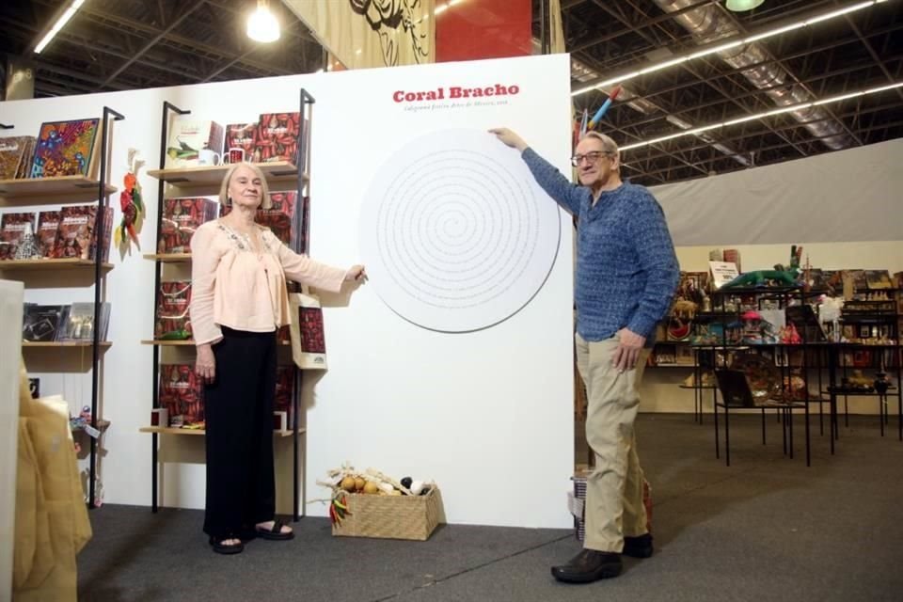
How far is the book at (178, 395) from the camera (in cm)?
292.6
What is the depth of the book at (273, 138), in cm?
292.0
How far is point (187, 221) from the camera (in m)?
2.95
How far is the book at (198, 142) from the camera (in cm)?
301.6
